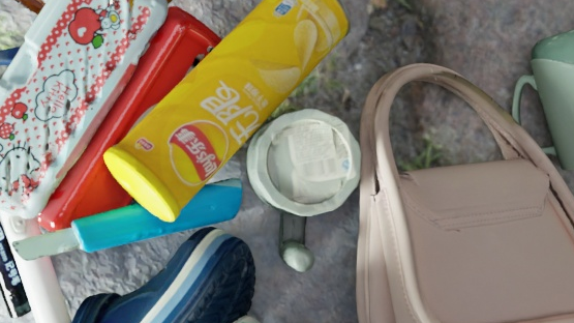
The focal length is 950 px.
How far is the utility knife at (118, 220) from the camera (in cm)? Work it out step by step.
Opposite edges: (16, 252), (243, 196)
Real size across the view: about 18.0 cm
Apparent size = sqrt((243 - 16)^2 + (252 - 196)^2) = 234 px
Distance = focal length * real size / apparent size = 950 * 18.0 / 234 = 73.1 cm
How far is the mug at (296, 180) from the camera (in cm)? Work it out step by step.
Opposite edges: (302, 109), (302, 272)
Real size across the view: about 12.6 cm
Apparent size = 272 - 109 = 163 px
Distance = focal length * real size / apparent size = 950 * 12.6 / 163 = 73.4 cm
